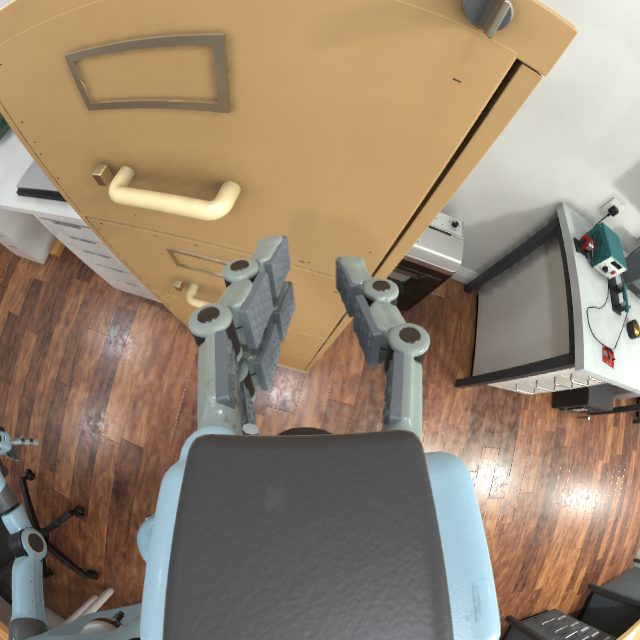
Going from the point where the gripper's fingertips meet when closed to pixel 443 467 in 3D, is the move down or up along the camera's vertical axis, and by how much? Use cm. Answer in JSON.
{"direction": "down", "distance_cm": 4.7}

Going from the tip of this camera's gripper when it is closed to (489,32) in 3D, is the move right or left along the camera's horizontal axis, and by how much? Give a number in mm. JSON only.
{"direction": "right", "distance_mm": 68}

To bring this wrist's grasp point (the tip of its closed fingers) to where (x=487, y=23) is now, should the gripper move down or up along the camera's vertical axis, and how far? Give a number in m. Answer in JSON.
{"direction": "up", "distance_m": 0.099}

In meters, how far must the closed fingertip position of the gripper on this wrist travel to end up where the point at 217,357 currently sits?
0.075

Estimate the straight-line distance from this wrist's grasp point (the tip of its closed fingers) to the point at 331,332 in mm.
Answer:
502

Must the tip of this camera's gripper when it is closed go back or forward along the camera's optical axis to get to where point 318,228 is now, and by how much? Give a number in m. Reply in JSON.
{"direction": "forward", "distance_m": 0.130}

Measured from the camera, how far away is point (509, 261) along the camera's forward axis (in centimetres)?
117.6

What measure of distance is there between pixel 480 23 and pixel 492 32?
0.018 meters

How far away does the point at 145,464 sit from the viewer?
3.602ft

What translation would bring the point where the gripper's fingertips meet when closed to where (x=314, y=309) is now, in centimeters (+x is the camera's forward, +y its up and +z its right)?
(34.8, -0.1, -0.6)

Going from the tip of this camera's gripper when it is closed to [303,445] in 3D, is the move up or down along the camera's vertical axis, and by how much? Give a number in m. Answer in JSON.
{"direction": "down", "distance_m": 0.034}

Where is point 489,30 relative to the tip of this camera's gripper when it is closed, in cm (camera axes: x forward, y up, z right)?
(-8.2, 9.2, 6.8)

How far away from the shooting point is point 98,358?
1.192 m

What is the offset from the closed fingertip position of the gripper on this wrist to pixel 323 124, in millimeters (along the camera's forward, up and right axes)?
(17, 104, 5)

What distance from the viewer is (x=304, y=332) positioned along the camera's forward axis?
25.61 inches

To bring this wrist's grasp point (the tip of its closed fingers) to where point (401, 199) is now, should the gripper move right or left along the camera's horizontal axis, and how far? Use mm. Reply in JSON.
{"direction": "right", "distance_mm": 65}

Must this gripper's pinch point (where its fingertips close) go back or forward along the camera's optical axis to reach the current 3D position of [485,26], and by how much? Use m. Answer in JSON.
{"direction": "back", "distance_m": 0.079}

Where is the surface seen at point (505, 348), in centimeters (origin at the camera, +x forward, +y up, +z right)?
(116.4, -12.7, 82.7)
